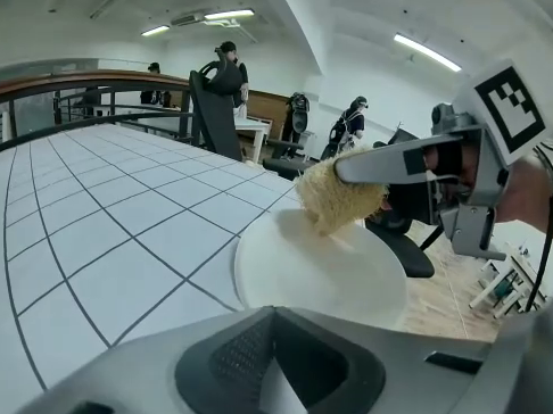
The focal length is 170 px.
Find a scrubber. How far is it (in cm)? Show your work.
Location: (338, 196)
Opposite edges: (327, 159), (354, 222)
Span in pixels = sqrt((354 - 327)**2 + (222 - 159)**2) = 69 px
Real span ~ 7.0 cm
Depth = focal length * real span / span in pixels = 170 * 7.0 / 69 = 17.2 cm
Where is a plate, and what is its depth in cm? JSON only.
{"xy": [318, 276], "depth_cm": 15.6}
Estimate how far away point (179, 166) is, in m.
0.278
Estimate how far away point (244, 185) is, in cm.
27.2
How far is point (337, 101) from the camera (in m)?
3.498
